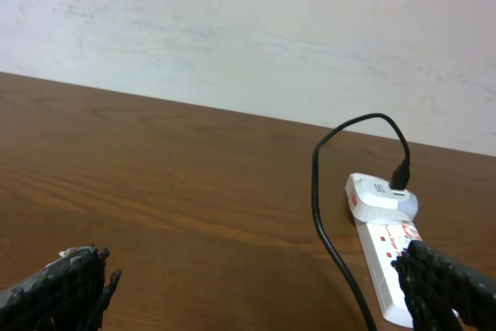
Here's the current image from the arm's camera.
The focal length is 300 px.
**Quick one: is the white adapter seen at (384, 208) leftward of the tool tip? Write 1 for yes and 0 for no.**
0

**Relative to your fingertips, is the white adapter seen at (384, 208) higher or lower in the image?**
higher

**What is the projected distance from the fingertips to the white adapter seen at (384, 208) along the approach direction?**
approximately 20.6 centimeters

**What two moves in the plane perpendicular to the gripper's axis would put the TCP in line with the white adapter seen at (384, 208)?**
right: 15.1 centimeters, then down: 10.8 centimeters

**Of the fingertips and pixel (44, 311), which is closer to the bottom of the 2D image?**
pixel (44, 311)

